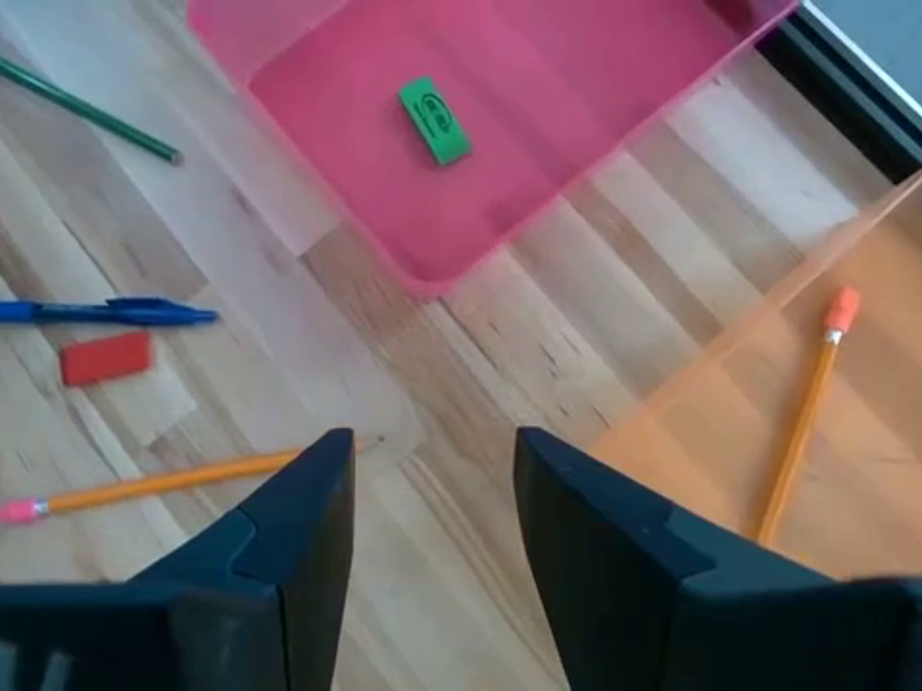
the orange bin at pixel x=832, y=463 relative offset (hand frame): 8 inches to the right, 4 inches down and 7 inches forward
